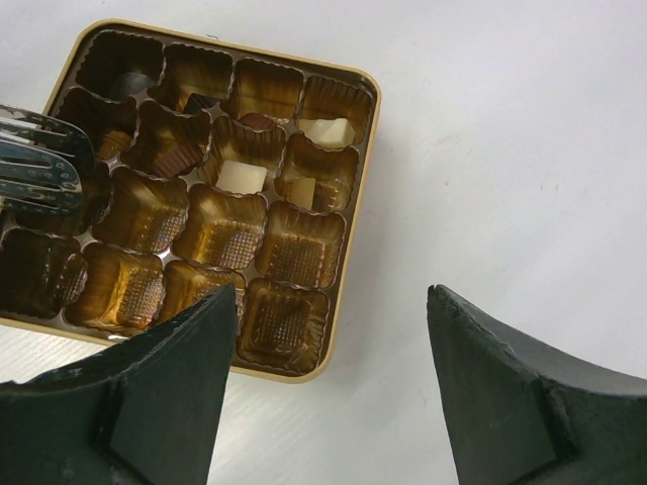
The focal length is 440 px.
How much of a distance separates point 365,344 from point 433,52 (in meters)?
0.23

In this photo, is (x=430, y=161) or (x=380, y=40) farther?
(x=380, y=40)

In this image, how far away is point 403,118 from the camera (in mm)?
315

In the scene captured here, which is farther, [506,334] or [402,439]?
[402,439]

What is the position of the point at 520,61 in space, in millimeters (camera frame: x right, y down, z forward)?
(153, -141, 335)

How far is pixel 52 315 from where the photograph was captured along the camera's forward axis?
227mm

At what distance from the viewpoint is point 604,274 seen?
0.943 feet

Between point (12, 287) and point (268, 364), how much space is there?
13.7 centimetres

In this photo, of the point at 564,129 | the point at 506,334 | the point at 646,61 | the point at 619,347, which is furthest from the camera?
the point at 646,61

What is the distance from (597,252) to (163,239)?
0.937 ft

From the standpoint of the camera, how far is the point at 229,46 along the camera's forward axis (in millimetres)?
257

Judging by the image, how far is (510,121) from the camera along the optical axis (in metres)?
0.32

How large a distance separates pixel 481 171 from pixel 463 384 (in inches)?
9.12

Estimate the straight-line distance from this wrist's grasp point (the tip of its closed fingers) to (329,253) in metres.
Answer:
0.12

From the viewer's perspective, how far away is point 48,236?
234 millimetres

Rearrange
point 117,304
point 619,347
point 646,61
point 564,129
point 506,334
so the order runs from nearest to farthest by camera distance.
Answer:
point 506,334 → point 117,304 → point 619,347 → point 564,129 → point 646,61

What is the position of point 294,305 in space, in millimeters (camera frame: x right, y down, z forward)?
(-17, 38, 262)

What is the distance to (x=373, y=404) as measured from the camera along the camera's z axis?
0.846 feet

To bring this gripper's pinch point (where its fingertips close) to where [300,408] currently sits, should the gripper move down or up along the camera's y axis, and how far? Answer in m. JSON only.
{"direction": "down", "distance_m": 0.080}

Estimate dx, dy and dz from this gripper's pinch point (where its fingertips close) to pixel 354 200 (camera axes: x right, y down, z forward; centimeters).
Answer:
(1.4, -4.0, 8.7)

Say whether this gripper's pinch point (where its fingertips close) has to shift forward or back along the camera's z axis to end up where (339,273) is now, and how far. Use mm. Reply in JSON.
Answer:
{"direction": "forward", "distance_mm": 74}

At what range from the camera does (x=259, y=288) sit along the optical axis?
0.26m

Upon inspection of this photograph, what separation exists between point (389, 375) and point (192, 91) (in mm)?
215

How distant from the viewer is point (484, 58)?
1.094ft

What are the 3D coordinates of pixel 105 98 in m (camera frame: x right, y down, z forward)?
(-0.126, -0.084, 0.256)

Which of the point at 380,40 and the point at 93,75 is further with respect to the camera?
the point at 380,40

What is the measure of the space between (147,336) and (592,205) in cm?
31.1
